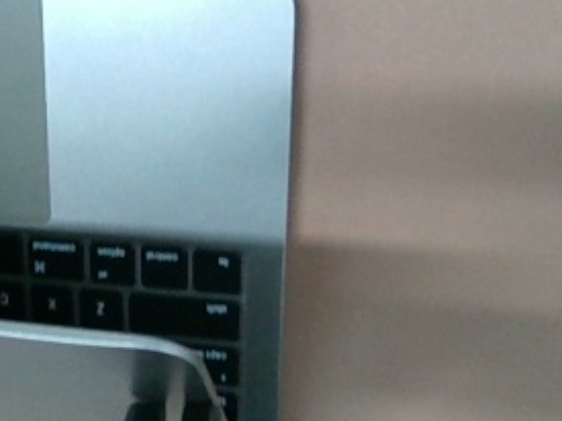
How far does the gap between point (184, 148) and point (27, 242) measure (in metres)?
0.07

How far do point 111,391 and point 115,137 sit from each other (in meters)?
0.11

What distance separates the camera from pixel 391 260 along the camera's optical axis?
280 mm

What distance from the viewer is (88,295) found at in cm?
29.0

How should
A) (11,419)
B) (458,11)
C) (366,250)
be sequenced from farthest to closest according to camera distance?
(366,250) → (458,11) → (11,419)

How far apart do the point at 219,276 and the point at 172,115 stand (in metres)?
0.06

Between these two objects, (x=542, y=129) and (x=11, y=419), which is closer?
(x=11, y=419)

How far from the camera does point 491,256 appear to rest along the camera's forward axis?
27.6cm

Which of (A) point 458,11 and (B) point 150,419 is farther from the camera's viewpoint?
(A) point 458,11

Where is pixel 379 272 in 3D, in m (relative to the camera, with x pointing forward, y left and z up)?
(0.282, -0.034, -0.021)

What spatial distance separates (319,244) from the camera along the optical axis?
0.28 metres

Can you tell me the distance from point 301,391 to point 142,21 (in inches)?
5.81

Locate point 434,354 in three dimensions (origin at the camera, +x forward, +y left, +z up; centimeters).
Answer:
(29.0, -5.4, -5.1)

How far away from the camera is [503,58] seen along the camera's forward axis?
0.25 metres

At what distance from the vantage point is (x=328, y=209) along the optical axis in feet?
0.91

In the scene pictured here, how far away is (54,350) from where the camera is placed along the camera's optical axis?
176mm

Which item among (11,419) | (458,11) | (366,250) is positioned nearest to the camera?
(11,419)

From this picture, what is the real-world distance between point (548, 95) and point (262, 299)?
118 mm

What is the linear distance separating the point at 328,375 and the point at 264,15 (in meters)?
0.13

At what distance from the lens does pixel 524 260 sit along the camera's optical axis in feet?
0.90

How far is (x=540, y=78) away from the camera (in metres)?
0.26

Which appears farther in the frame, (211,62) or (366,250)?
(366,250)

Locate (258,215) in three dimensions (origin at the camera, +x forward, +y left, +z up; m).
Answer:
(0.273, 0.008, -0.001)
